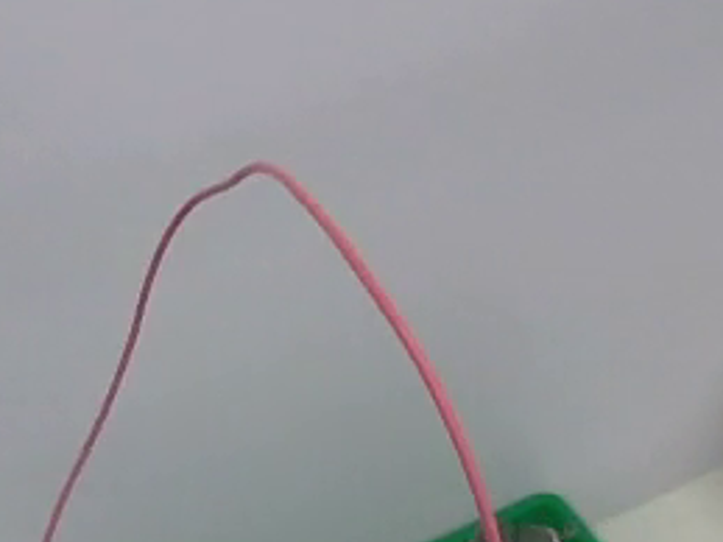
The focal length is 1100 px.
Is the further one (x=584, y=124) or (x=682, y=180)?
(x=682, y=180)

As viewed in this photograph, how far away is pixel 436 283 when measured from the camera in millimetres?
674

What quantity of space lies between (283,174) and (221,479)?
0.205 meters

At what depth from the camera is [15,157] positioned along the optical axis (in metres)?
0.552

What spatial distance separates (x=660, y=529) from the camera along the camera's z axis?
82.2 centimetres

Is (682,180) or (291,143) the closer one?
(291,143)

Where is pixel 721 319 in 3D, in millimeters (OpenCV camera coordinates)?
(264, 34, 782)

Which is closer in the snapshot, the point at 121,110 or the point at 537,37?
the point at 121,110

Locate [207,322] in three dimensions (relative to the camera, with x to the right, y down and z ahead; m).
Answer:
(-0.084, 0.030, 0.630)

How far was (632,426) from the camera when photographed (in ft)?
2.627

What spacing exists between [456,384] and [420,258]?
0.336 ft

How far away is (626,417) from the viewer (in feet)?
2.606

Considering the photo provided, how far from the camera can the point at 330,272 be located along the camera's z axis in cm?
64.4

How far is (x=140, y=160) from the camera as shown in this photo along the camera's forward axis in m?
0.575

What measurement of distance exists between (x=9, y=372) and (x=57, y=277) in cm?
5.9

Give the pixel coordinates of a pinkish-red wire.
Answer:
(347, 252)

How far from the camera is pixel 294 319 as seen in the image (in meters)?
0.649

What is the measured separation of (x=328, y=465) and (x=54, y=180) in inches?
10.02
